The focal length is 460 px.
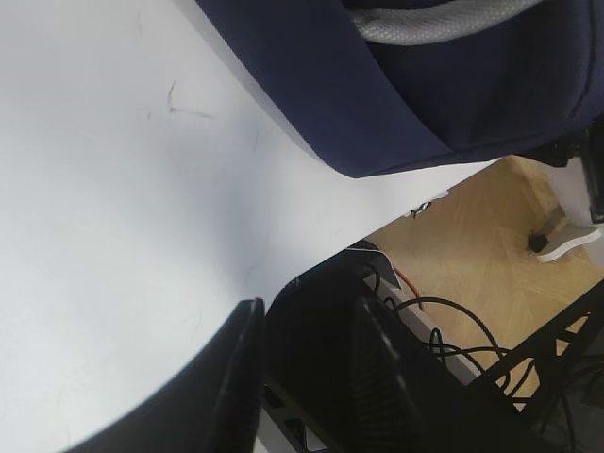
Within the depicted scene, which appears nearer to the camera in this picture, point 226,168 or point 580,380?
point 226,168

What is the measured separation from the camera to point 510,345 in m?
1.30

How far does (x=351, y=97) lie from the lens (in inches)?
9.48

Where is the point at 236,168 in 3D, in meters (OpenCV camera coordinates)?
(-0.047, -0.031, 0.334)

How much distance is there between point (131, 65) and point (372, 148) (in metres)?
0.17

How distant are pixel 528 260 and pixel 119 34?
4.226 feet

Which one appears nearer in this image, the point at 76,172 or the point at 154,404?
the point at 154,404

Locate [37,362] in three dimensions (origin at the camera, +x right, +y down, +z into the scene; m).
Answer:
(-0.168, 0.097, 0.298)

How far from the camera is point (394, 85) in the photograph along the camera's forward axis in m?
0.24

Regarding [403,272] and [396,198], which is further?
[403,272]

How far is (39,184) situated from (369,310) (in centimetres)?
26.1

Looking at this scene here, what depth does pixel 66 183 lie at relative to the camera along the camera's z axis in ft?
0.98

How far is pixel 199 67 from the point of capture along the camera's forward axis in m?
0.32

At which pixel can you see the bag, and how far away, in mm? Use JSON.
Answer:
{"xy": [425, 85], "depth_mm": 233}

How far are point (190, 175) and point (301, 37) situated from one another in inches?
5.41

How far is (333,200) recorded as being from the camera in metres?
0.36

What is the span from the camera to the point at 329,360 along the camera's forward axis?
2.276 ft

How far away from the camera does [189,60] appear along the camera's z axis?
31.8cm
